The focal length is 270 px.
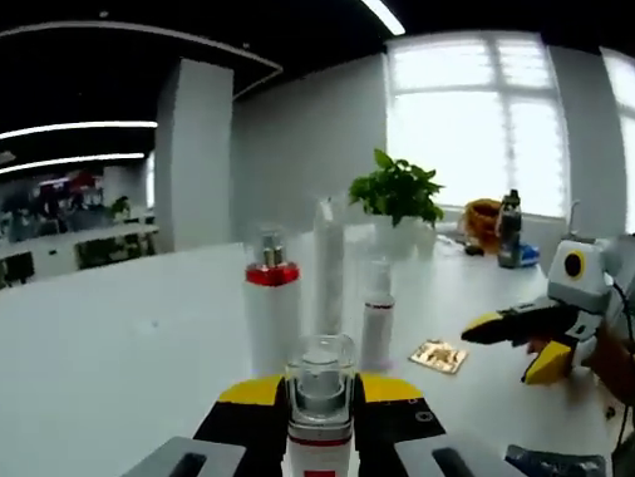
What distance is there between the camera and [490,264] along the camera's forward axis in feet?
2.462

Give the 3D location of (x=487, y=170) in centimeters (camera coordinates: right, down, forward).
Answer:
(144.3, -60.1, 187.8)

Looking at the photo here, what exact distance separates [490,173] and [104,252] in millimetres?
3876

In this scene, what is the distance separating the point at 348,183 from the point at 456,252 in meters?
1.895

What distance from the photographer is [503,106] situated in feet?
5.484

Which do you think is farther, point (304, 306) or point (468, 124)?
point (468, 124)

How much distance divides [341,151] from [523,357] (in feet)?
8.773

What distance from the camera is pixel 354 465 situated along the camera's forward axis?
0.469 feet

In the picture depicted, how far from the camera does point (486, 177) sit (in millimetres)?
1897

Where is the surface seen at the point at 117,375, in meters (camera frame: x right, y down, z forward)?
(-0.235, 0.157, 0.214)

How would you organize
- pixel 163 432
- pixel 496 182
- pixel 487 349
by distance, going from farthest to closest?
1. pixel 496 182
2. pixel 487 349
3. pixel 163 432

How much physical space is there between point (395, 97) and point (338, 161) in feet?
3.020

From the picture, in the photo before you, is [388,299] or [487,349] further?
[487,349]

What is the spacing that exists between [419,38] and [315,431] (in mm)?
3030

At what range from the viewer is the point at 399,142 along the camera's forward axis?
2.346 m

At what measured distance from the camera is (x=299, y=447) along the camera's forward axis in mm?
88

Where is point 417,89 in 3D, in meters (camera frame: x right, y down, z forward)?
(0.955, -1.437, 2.140)

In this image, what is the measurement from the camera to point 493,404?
0.602 feet

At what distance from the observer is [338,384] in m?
0.096

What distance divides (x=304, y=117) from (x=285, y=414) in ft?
10.606

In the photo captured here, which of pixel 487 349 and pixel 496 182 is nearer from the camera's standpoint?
pixel 487 349

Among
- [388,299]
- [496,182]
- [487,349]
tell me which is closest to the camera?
[388,299]

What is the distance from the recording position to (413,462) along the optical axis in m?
0.047
